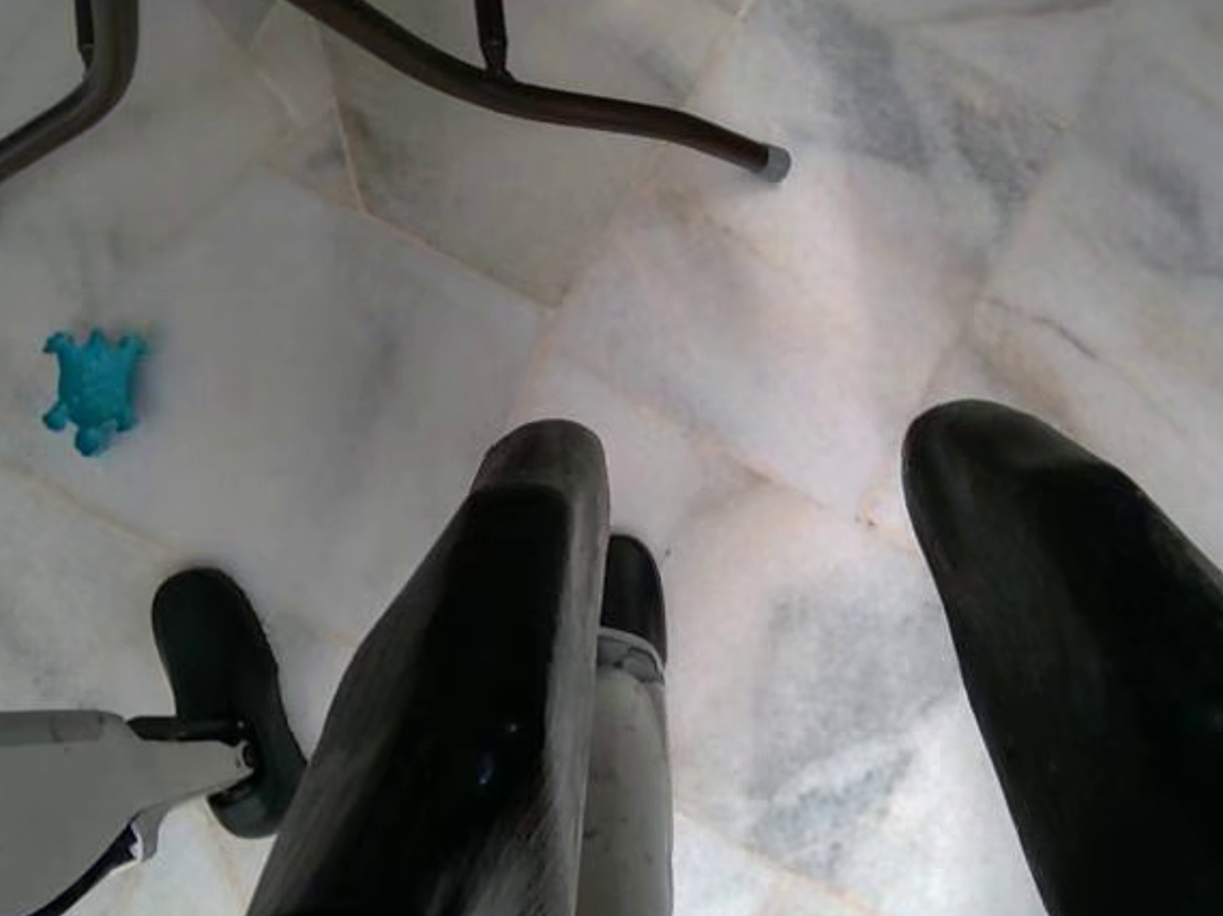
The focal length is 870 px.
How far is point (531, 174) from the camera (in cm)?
67.5
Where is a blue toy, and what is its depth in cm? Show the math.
Pixel: (95, 402)
Endpoints: (92, 456), (95, 331)
Span in the image = √((95 - 92)² + (456 - 331)²) = 125 px
Physical span ≈ 9.2 cm
Depth = focal length × physical span / span in the image = 870 × 9.2 / 125 = 64.0 cm
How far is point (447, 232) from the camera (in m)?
0.668
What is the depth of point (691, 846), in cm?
62.4
